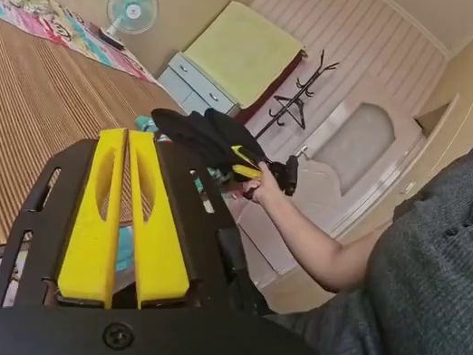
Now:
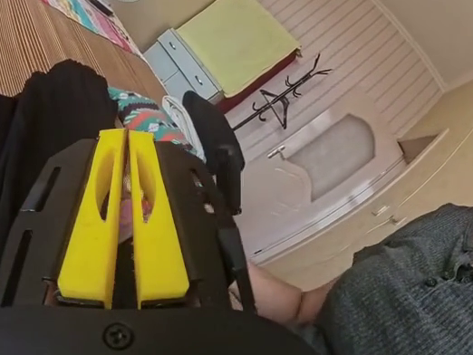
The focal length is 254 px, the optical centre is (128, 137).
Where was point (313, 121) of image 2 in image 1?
[330, 117]
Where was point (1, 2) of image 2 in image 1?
[30, 51]
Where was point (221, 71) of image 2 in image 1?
[233, 85]
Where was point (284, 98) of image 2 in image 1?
[298, 99]
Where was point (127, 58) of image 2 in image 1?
[145, 86]
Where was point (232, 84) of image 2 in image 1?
[246, 95]
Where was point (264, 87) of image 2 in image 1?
[277, 93]
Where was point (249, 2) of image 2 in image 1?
[248, 14]
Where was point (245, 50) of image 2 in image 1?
[252, 60]
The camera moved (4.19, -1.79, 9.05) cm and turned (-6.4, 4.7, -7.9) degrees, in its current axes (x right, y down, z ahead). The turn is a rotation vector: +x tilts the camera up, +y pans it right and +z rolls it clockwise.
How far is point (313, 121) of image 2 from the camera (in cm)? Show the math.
In image 1: (330, 117)
Lens distortion: too large to triangulate
Estimated depth ~ 234.7 cm
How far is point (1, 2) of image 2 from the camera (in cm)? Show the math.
In image 1: (30, 51)
Lens distortion: too large to triangulate
Estimated depth ~ 69.3 cm
